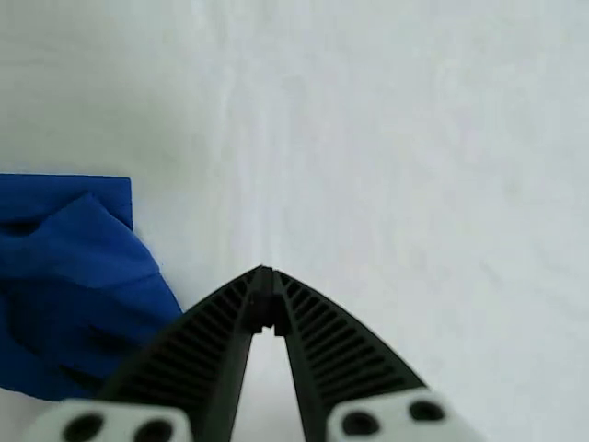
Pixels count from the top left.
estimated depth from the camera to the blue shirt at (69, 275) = 17 centimetres
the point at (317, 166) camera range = 18 centimetres
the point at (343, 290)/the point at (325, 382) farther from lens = The point at (343, 290)
